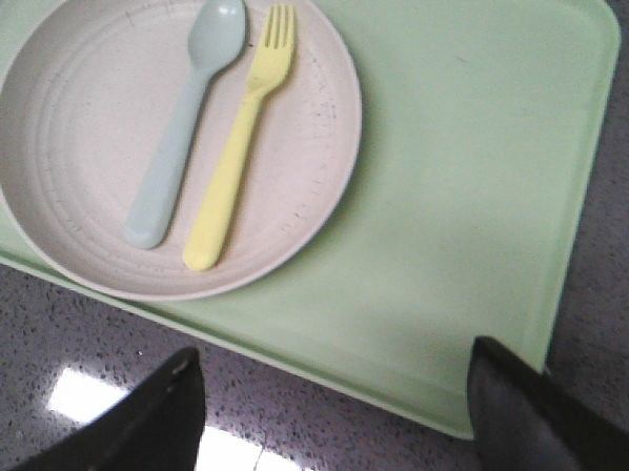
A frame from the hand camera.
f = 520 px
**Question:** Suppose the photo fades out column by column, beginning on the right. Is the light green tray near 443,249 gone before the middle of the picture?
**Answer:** Yes.

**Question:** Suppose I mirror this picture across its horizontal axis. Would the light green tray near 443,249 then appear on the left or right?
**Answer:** Right.

